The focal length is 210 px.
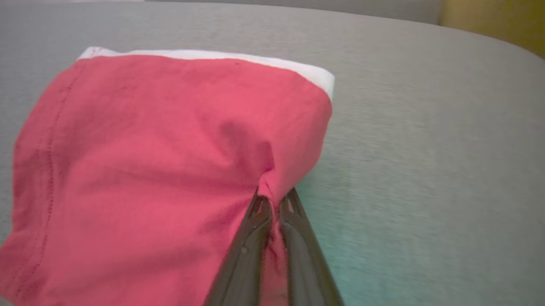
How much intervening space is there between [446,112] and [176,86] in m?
0.215

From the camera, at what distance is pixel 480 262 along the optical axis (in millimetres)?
132

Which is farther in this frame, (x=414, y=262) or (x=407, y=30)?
(x=407, y=30)

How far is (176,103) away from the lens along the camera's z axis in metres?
0.123

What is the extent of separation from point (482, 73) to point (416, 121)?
11.5cm

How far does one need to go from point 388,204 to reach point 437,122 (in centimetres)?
9.1

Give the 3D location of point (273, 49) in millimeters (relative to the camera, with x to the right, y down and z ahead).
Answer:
(1, -119, 205)

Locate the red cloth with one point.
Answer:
[170, 169]

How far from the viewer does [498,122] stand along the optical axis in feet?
0.579

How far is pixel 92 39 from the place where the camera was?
0.704 feet

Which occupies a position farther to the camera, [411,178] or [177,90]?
[411,178]

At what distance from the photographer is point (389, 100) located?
179mm

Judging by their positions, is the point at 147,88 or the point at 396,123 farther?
the point at 396,123

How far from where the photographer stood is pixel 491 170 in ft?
0.514

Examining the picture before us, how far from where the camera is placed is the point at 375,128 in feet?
0.549

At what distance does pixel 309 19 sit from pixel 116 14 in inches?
9.01

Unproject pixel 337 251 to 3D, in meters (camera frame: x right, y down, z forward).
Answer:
(0.041, 0.052, 0.132)

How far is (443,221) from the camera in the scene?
0.141 metres
